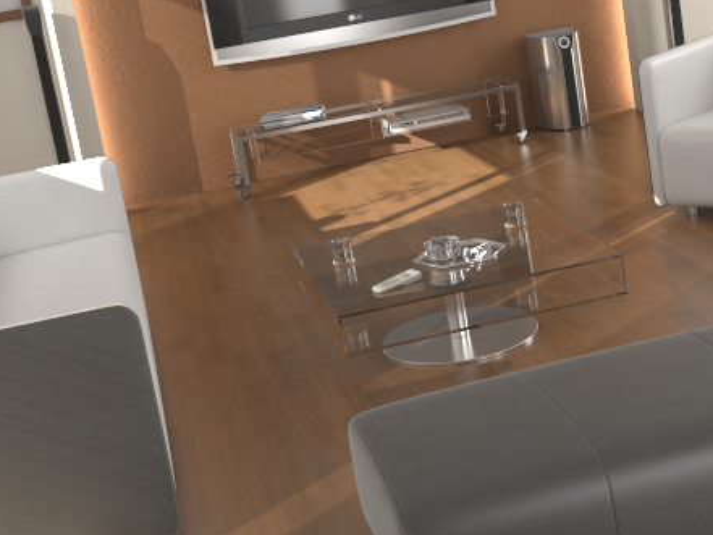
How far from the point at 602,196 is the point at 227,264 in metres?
1.68

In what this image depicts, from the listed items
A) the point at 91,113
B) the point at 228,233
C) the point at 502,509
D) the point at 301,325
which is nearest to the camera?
the point at 502,509

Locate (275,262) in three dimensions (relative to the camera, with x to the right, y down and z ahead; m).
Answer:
(-0.34, -0.02, 6.17)

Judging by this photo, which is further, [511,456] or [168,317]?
[168,317]

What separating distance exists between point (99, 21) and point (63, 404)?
4.58 metres

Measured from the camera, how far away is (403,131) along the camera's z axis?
768 cm

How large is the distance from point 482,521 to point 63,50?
5.14 m

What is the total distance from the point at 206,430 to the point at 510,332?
106cm

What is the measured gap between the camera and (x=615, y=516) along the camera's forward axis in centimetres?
288

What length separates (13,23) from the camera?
7.32m

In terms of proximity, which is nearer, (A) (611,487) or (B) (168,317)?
(A) (611,487)

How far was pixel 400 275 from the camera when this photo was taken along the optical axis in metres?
4.45

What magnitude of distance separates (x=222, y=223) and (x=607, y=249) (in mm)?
3019

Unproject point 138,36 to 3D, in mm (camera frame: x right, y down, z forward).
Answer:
(-1166, -1239, 7693)

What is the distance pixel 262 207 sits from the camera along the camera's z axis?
728 cm

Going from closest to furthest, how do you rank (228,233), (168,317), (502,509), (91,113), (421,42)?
(502,509), (168,317), (228,233), (91,113), (421,42)

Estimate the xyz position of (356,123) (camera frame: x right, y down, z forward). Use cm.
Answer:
(0, -81, 802)

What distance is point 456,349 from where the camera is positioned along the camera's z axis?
15.3ft

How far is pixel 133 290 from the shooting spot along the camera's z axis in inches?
183

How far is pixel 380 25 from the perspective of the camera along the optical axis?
784 centimetres

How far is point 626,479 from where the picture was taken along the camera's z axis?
2.88m

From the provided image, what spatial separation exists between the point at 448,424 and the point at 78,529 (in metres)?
0.96

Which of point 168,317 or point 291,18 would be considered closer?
point 168,317
